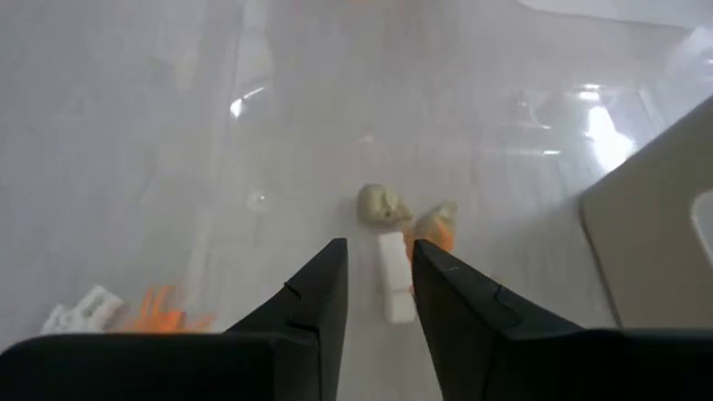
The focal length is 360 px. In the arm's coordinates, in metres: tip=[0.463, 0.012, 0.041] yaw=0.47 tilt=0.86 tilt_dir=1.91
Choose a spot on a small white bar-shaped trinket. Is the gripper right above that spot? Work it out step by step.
Small white bar-shaped trinket: at (392, 276)
Spot straight below the gripper: (365, 293)
Error right in the picture ≈ 0.010 m
Error up in the picture ≈ 0.006 m
Picture right, in the arm's axes = (cos(yaw), sin(yaw)) = (cos(0.47), sin(0.47)) = (0.892, 0.453)
Picture up, in the arm's axes = (-sin(yaw), cos(yaw)) = (-0.453, 0.892)
Move = error right × picture right + error up × picture up = 0.010 × (0.892, 0.453) + 0.006 × (-0.453, 0.892) = (0.006, 0.010) m
Goal = tip + move = (0.463, 0.012) + (0.006, 0.010) = (0.469, 0.022) m
Length of the move = √(0.006² + 0.010²) = 0.012 m
Lined up (within 0.02 m)? 0.012 < 0.02, so yes
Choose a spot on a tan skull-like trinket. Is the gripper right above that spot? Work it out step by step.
Tan skull-like trinket: at (381, 203)
Spot straight below the gripper: (365, 293)
Error right in the picture ≈ 0.007 m
Error up in the picture ≈ 0.039 m
Picture right, in the arm's axes = (cos(yaw), sin(yaw)) = (cos(0.47), sin(0.47)) = (0.892, 0.453)
Picture up, in the arm's axes = (-sin(yaw), cos(yaw)) = (-0.453, 0.892)
Move = error right × picture right + error up × picture up = 0.007 × (0.892, 0.453) + 0.039 × (-0.453, 0.892) = (-0.011, 0.038) m
Goal = tip + move = (0.463, 0.012) + (-0.011, 0.038) = (0.452, 0.050) m
Length of the move = √((-0.011)² + 0.038²) = 0.040 m
Lined up (within 0.02 m)? 0.040 ≥ 0.02, so no
